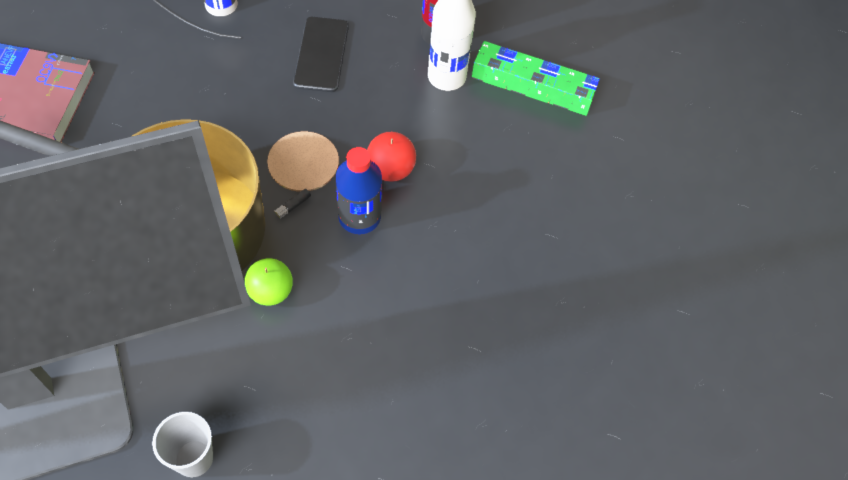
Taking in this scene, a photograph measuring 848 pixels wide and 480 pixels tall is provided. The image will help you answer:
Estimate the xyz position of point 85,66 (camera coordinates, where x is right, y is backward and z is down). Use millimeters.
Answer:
(-504, -1318, -258)

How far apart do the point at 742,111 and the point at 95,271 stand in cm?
99.2

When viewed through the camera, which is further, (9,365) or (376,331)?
(376,331)

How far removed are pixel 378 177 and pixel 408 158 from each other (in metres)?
0.10

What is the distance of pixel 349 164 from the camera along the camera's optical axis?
112.0 centimetres

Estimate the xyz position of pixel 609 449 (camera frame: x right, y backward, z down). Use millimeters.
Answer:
(232, -1107, 262)

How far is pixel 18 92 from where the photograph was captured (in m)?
1.29

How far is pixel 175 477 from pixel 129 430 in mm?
81

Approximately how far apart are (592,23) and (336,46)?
421mm

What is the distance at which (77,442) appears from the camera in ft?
3.50

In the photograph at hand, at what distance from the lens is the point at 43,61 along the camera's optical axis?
51.91 inches

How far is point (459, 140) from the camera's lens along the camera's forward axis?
4.342ft

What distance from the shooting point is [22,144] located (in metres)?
1.13

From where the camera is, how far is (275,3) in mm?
1436

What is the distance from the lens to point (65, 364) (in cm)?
111.2

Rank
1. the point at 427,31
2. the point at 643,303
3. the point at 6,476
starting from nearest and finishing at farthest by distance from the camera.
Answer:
the point at 6,476 < the point at 643,303 < the point at 427,31

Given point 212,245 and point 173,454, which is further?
point 173,454
